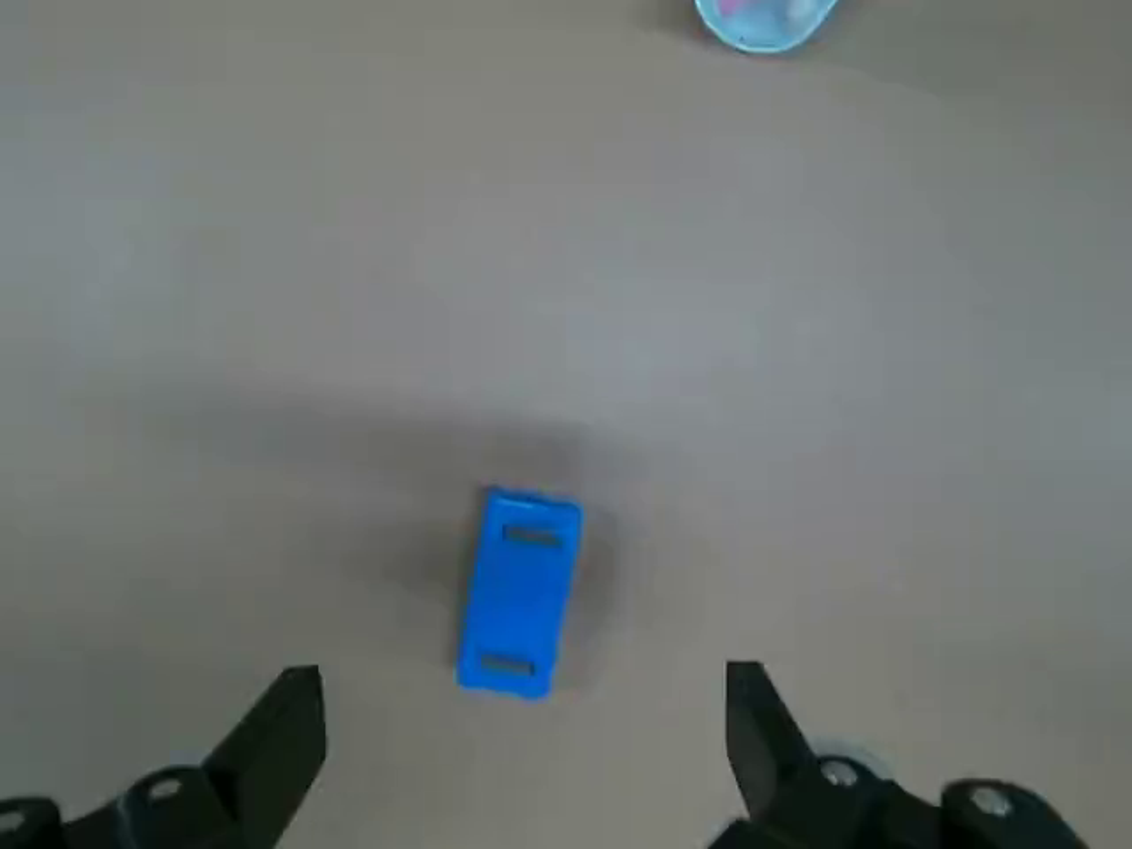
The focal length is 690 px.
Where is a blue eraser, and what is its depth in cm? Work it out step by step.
Pixel: (527, 531)
Edge pixels: (502, 691), (536, 496)
Span in pixels = sqrt((536 - 502)^2 + (691 - 496)^2) = 198 px
True span: about 10.9 cm
Distance = focal length * true span / span in pixels = 690 * 10.9 / 198 = 38.0 cm
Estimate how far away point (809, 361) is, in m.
0.395
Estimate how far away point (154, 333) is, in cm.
38.8
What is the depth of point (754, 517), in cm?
40.0
